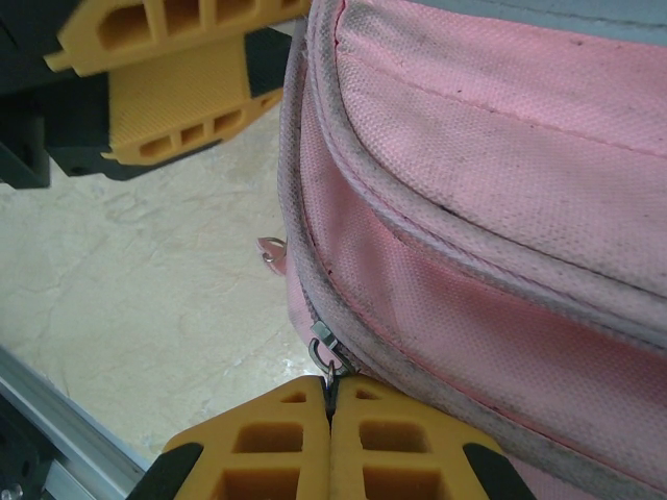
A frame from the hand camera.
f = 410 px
In camera coordinates, point column 275, row 409 has a depth of 7.4 centimeters.
Seen from the camera, point column 439, row 340 lies at a depth of 8.7 centimeters.
The actual distance between point column 60, row 264 and point column 275, row 409 is close to 28.4 centimeters.
From where the picture was taken, point column 346, row 356 is about 9.7 centimeters away.
